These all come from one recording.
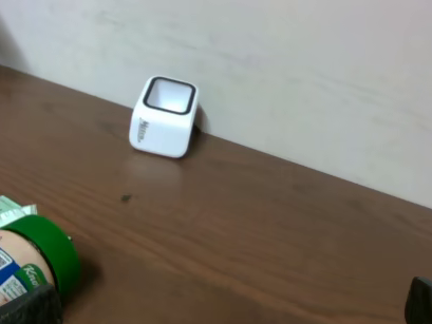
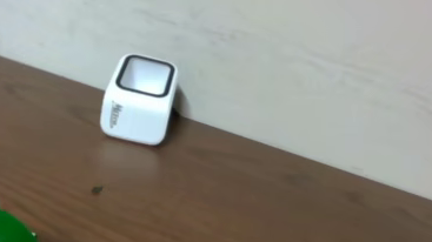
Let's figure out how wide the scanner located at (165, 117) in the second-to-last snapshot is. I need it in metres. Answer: 0.085 m.
